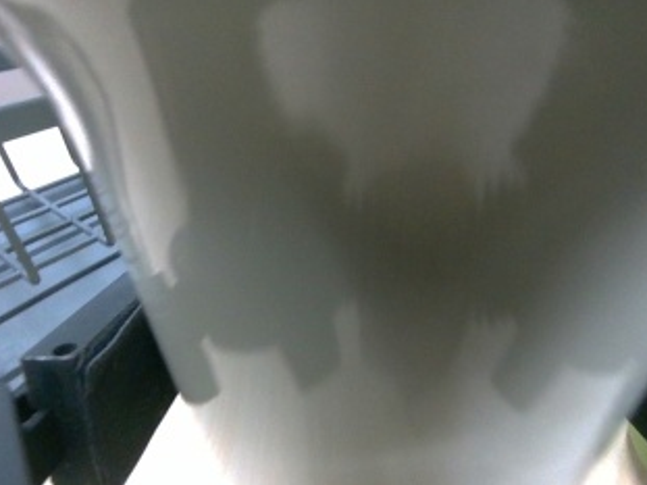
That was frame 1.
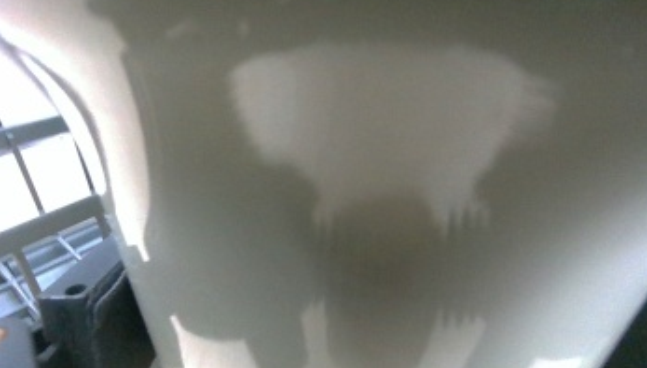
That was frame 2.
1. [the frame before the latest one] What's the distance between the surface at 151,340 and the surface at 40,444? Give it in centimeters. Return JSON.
{"result_cm": 2.0}
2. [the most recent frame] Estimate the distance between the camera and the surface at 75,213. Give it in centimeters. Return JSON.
{"result_cm": 12.9}
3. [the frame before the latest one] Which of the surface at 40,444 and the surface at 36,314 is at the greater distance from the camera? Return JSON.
{"result": "surface at 36,314"}
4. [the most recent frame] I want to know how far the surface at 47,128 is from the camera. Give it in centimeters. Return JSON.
{"result_cm": 21.8}
